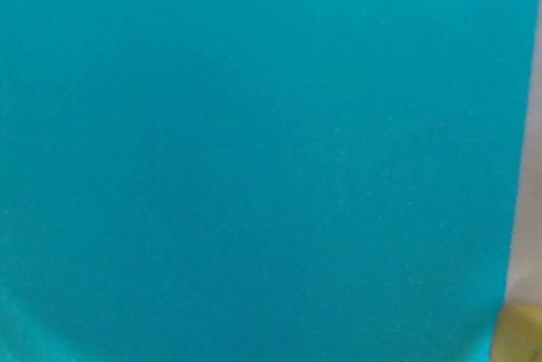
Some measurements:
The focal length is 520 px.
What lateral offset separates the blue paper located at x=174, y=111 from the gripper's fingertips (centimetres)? 1.0 centimeters left.
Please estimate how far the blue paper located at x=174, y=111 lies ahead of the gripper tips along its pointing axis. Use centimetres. Around 1.0 centimeters to go.
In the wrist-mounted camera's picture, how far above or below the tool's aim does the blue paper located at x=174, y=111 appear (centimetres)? 3.9 centimeters up.
